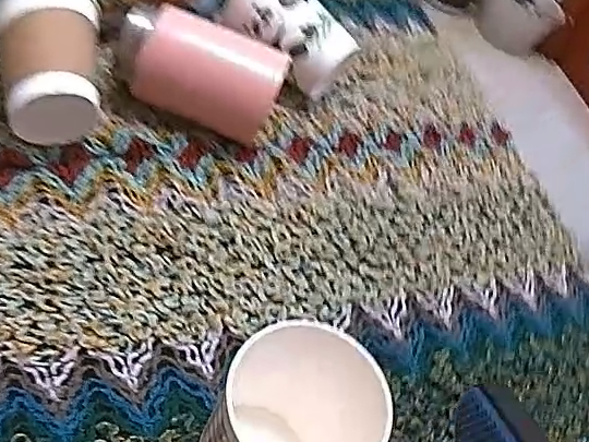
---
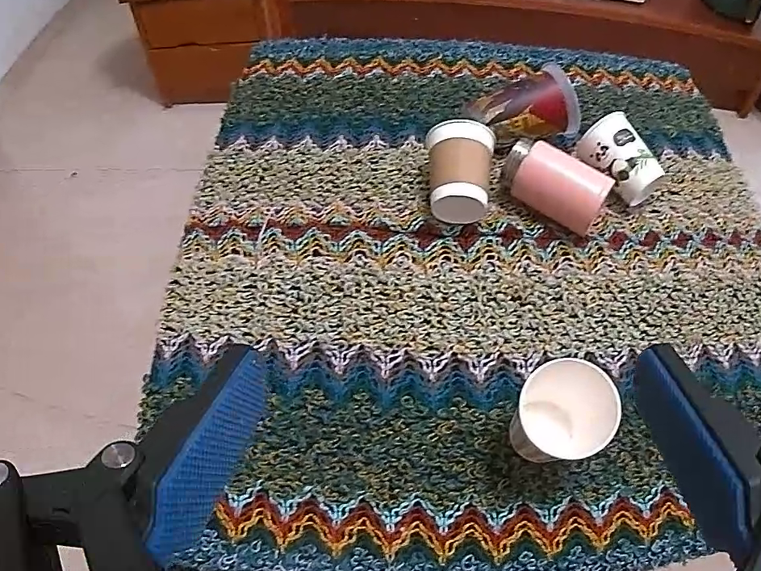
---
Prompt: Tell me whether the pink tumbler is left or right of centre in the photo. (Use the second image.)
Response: Right

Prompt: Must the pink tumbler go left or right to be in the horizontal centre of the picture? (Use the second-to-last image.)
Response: Right

